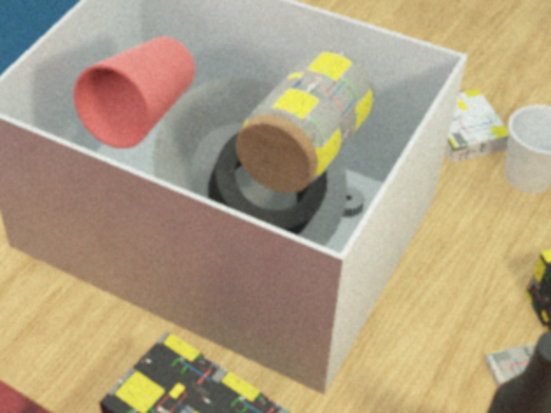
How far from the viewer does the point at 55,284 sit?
41.42 inches

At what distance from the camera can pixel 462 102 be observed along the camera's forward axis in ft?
4.04

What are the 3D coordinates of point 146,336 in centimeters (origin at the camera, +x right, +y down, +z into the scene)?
(-13.8, 13.9, 101.1)

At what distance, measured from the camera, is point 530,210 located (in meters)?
1.15

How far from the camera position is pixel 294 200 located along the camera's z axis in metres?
1.03

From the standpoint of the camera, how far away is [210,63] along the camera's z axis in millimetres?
1165

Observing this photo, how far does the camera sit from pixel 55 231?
1011mm

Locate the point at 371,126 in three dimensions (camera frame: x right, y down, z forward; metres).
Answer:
(0.109, -0.091, 1.113)

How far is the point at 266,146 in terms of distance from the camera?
35.08 inches

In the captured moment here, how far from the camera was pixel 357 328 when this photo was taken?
3.299 ft

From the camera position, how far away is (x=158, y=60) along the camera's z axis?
0.96m

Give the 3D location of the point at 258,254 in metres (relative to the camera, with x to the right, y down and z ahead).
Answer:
(-0.016, 0.043, 0.862)
